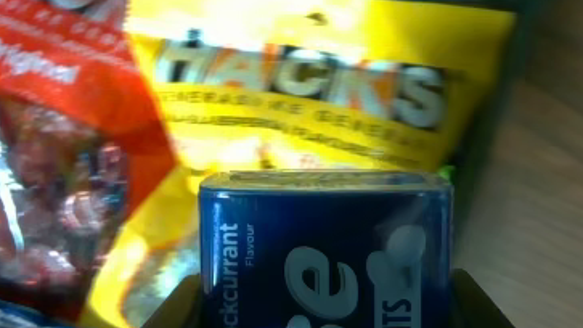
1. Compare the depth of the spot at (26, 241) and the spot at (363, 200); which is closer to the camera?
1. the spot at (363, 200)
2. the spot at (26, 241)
1
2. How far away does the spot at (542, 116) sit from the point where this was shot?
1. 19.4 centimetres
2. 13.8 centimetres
1
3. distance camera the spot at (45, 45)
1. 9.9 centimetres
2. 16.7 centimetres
2
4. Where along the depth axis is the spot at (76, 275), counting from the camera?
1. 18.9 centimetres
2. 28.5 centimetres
1
